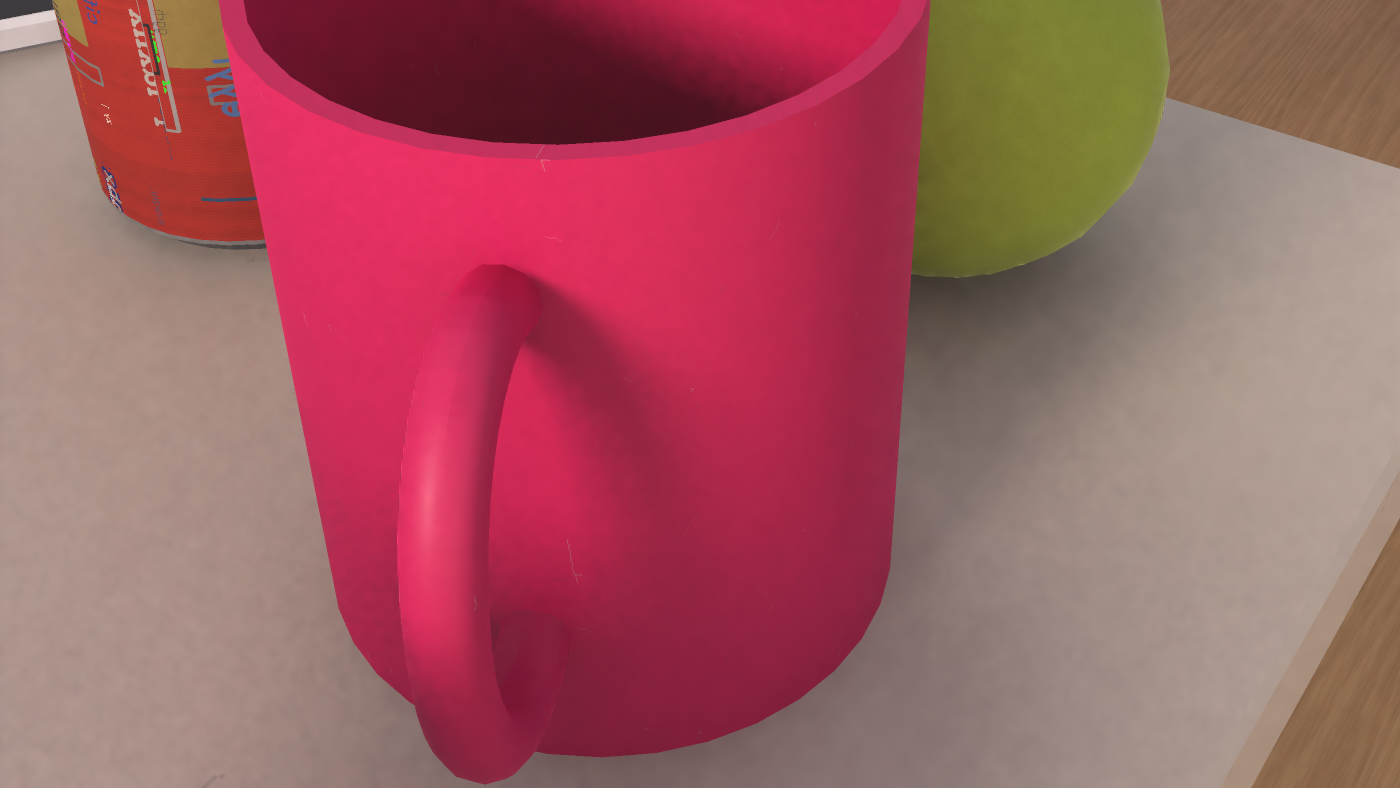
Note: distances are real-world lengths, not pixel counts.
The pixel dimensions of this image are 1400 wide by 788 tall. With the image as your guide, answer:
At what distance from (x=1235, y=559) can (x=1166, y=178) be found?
107mm

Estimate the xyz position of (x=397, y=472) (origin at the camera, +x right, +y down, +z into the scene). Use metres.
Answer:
(-0.039, 0.010, 0.252)

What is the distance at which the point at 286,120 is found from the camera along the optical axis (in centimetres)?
22.4

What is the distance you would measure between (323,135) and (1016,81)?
136 millimetres

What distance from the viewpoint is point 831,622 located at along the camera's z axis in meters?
0.28

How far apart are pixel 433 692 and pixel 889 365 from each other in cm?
8.3

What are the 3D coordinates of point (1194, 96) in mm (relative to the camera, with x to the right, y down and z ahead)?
(445, -267, 1735)

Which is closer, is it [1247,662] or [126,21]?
[1247,662]

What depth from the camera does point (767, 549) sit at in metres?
0.26

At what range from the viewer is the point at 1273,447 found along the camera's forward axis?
12.83 inches

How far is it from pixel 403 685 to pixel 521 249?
0.300 feet

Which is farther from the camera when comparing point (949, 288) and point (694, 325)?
point (949, 288)

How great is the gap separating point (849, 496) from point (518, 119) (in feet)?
0.28

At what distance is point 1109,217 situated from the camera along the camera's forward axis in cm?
37.7

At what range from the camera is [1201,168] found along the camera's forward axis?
389mm

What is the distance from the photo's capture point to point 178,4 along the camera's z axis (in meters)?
0.33

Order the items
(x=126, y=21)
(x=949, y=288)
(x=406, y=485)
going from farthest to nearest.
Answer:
1. (x=949, y=288)
2. (x=126, y=21)
3. (x=406, y=485)

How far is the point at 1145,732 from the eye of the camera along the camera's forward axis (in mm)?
280

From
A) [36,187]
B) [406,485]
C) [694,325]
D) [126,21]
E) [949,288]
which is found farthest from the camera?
[36,187]

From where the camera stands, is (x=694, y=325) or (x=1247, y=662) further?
(x=1247, y=662)

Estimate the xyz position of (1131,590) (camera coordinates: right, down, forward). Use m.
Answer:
(0.067, 0.031, 0.301)

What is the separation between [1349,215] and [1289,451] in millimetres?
73

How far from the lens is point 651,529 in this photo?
0.25 m
